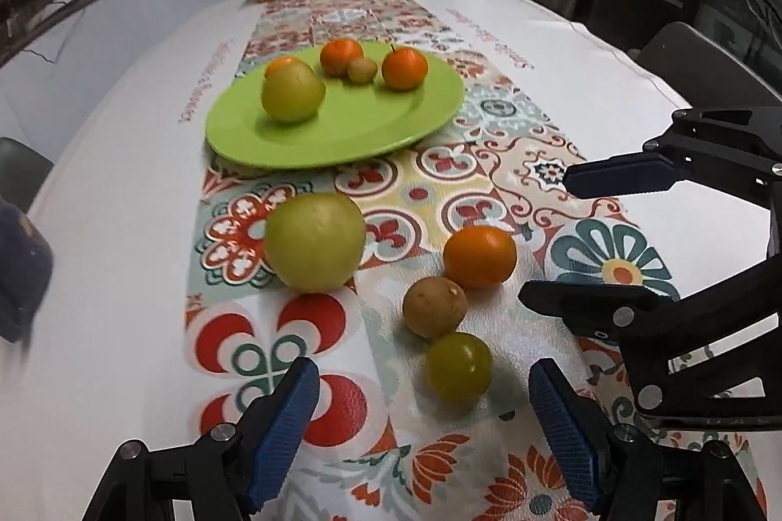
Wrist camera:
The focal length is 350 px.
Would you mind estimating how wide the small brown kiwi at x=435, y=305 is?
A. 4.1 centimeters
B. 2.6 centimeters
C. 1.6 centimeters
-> B
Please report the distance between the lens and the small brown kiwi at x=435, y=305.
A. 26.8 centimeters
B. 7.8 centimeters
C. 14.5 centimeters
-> C
